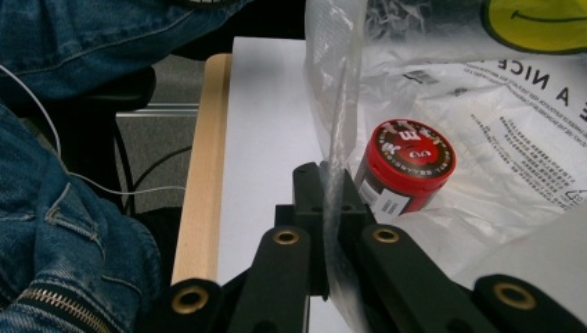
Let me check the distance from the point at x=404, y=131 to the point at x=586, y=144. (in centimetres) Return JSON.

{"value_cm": 15.4}

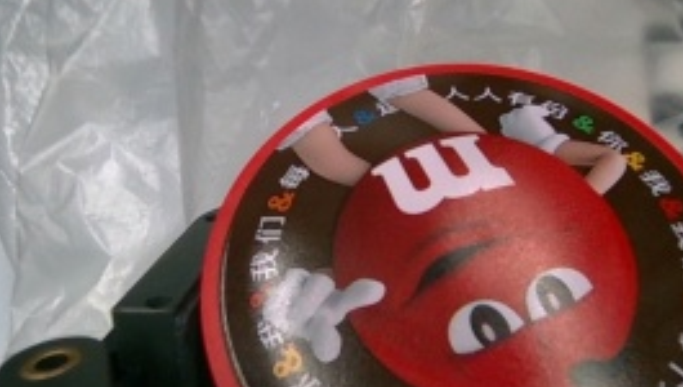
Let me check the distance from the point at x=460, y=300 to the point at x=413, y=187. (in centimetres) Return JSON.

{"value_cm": 1.7}

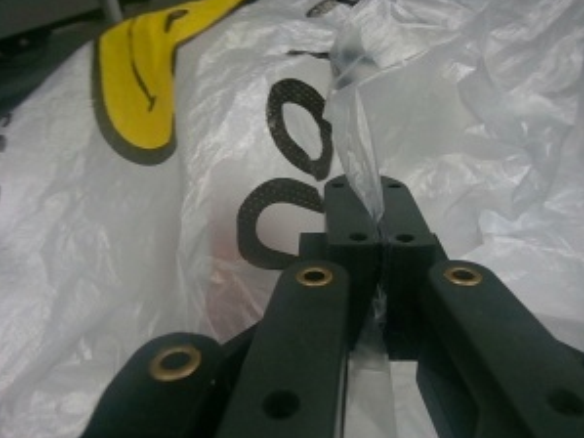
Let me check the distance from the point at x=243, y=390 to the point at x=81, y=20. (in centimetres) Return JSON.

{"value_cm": 224.2}

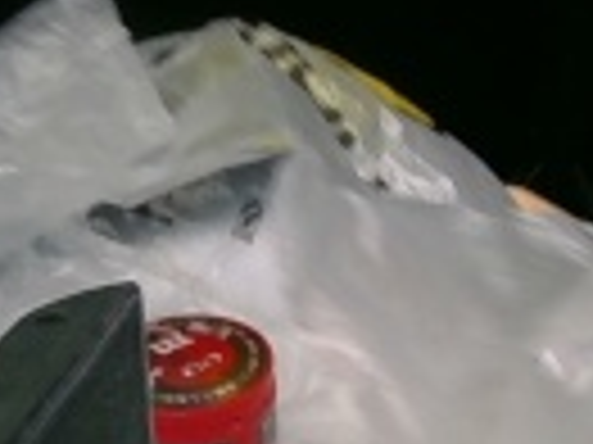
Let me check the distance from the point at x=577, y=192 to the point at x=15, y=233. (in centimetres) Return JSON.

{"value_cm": 130.6}

